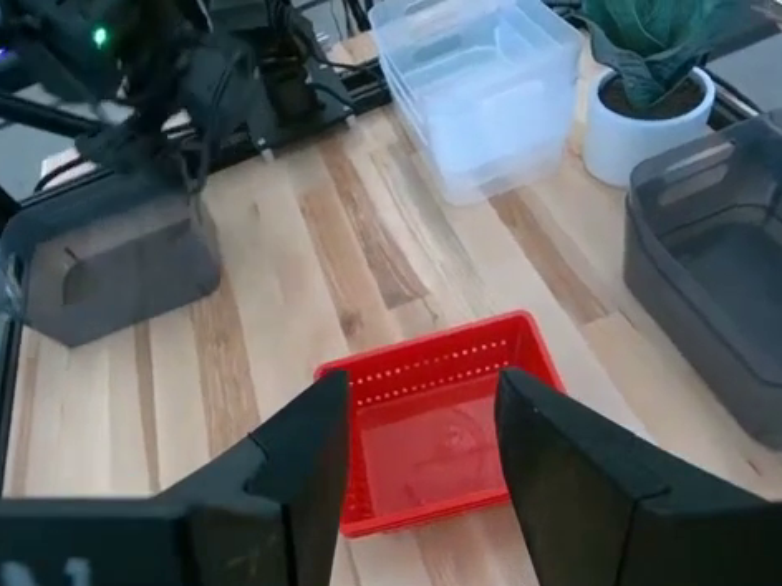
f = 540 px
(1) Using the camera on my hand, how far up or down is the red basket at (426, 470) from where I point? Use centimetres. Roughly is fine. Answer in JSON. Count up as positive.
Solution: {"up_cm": -19}
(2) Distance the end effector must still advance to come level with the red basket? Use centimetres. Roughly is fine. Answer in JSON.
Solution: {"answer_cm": 22}
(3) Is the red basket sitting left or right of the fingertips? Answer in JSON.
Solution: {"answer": "right"}
